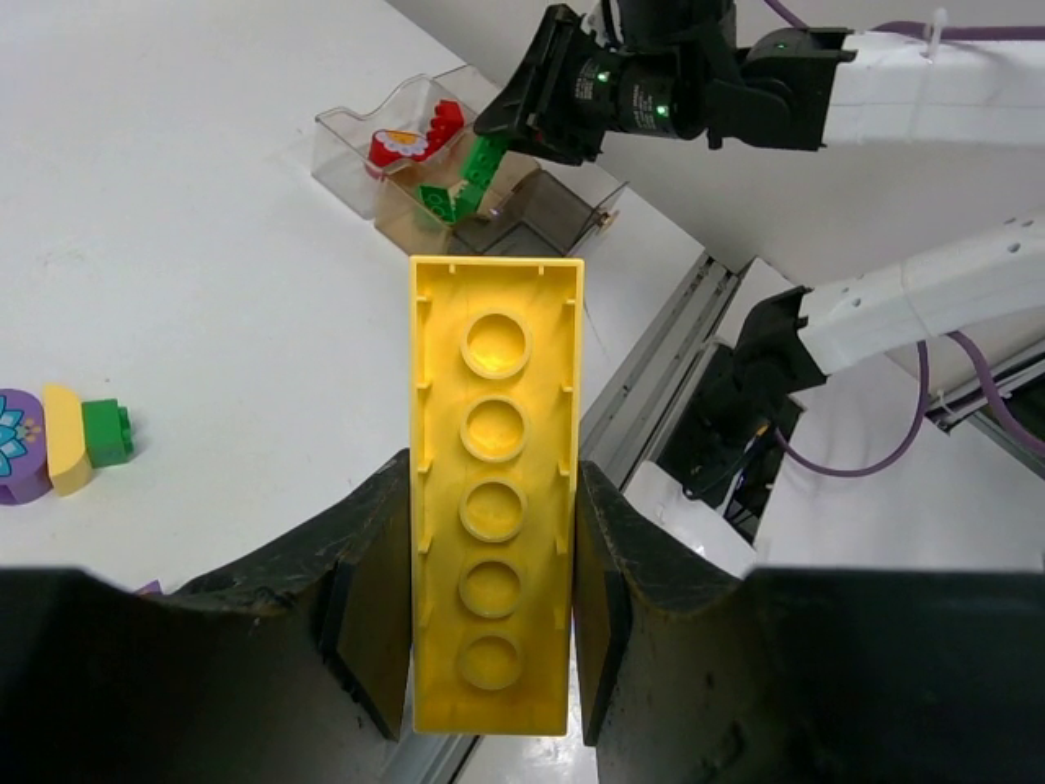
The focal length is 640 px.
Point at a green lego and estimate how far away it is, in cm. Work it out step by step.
Location: (106, 423)
Endpoints: (102, 401), (113, 464)
Size in the image = sqrt((113 - 102)^2 + (464 - 401)^2) = 64 px
Actual size ≈ 4.0 cm
Depth = focal length * actual size / size in the image = 640 * 4.0 / 64 = 40.0 cm
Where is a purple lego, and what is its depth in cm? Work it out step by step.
Location: (23, 445)
Endpoints: (26, 392), (26, 502)
Size in the image = 502 - 392 = 110 px
Actual size ≈ 6.5 cm
Depth = focal length * actual size / size in the image = 640 * 6.5 / 110 = 37.8 cm
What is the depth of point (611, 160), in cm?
85.0
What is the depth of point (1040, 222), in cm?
39.3
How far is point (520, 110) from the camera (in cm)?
49.9
